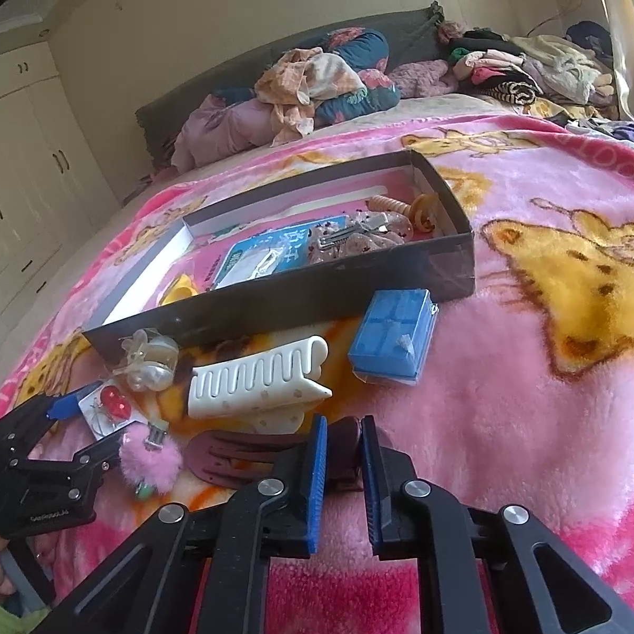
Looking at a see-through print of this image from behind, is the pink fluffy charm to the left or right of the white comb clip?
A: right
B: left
A
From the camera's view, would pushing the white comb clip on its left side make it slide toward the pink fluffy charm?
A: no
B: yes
A
